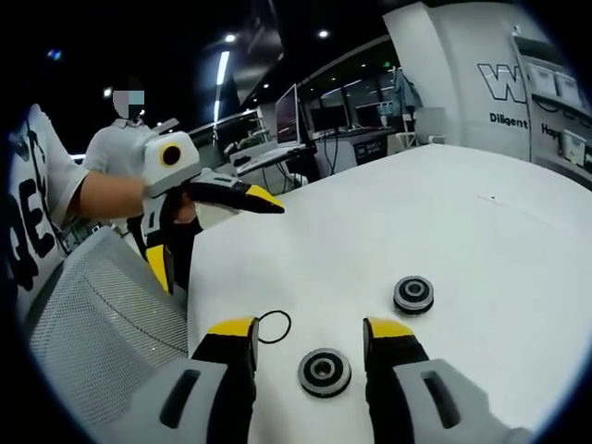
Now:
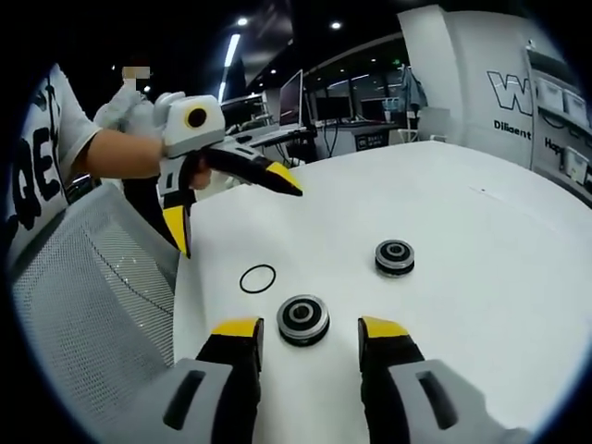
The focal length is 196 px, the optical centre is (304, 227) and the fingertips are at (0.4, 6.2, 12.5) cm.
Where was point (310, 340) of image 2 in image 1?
[331, 394]
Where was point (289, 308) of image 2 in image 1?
[309, 363]
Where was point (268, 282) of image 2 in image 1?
[284, 332]
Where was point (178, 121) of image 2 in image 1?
[155, 161]
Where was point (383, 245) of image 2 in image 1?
[401, 284]
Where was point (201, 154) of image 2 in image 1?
[182, 189]
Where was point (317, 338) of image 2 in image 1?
[339, 391]
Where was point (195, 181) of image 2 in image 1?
[180, 216]
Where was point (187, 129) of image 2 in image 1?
[163, 168]
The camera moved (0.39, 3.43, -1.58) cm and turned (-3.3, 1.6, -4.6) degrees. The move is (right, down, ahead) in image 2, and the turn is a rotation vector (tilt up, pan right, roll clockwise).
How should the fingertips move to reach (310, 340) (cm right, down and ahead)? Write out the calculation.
In image 1: (331, 394)
Lens distortion: too large to triangulate
Depth ≈ 13.0 cm
Right of the camera ≈ 0.4 cm
Down from the camera ≈ 8.4 cm
From the fingertips = (right, down, depth) - fingertips = (0.4, 8.4, 13.0) - (0.4, 6.2, 12.5) = (0.0, 2.2, 0.5) cm
Between the fingers? no
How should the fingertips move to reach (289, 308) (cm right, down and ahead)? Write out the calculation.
In image 1: (309, 363)
Lens distortion: too large to triangulate
Depth ≈ 14.9 cm
Right of the camera ≈ -1.2 cm
Down from the camera ≈ 6.5 cm
From the fingertips = (right, down, depth) - fingertips = (-1.2, 6.5, 14.9) - (0.4, 6.2, 12.5) = (-1.6, 0.3, 2.4) cm
Between the fingers? no
